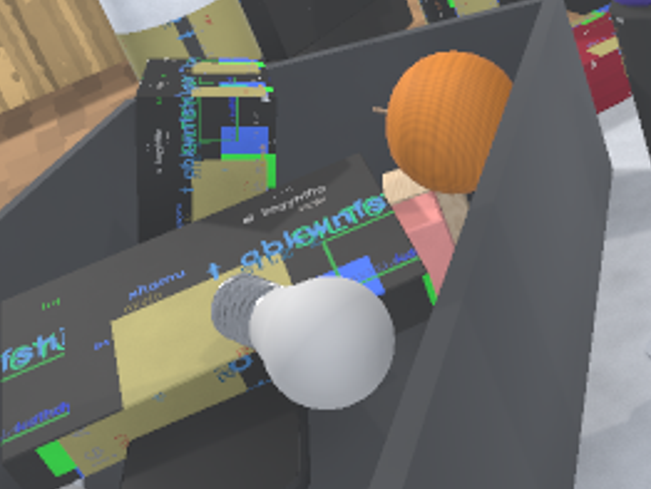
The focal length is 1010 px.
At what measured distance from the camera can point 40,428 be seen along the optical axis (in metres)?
0.41

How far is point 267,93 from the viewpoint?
0.49 m

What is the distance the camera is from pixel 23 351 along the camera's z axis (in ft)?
1.45

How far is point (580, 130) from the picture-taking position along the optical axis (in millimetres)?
540

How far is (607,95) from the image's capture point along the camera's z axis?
683mm
